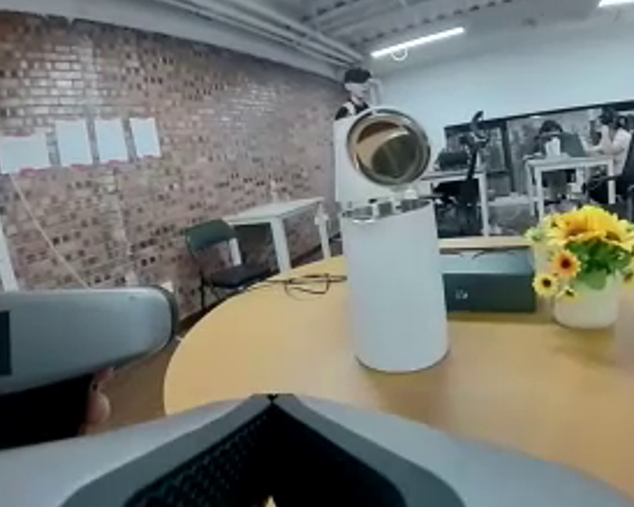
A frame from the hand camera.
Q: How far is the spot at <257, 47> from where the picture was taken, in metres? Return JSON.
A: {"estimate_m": 3.372}
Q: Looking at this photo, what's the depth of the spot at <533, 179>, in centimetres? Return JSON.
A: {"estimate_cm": 412.0}
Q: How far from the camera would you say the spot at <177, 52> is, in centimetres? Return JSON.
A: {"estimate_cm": 249.8}
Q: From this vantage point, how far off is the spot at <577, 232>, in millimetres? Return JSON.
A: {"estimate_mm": 474}
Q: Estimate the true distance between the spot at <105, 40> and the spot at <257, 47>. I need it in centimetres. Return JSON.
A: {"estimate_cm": 183.0}
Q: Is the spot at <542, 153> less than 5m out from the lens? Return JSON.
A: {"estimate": true}
